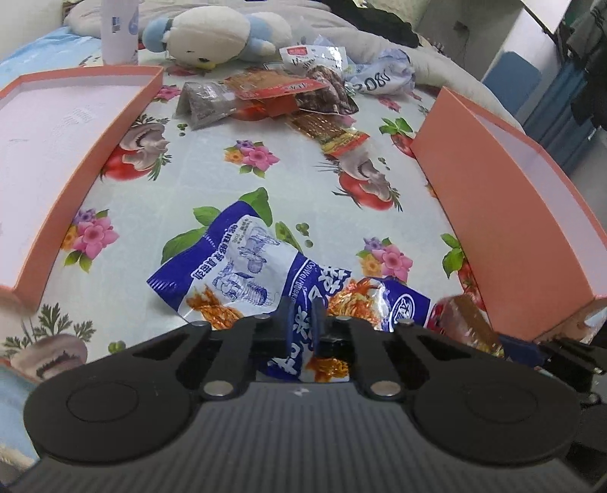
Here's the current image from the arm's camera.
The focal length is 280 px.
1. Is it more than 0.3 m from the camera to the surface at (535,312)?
No
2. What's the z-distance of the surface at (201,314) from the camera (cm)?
Approx. 15.1 cm
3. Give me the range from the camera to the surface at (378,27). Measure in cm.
Approx. 63.9 cm
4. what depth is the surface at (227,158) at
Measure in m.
Approx. 0.274 m
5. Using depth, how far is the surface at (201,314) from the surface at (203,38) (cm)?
Approx. 38.8 cm
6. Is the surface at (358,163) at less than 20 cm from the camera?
No
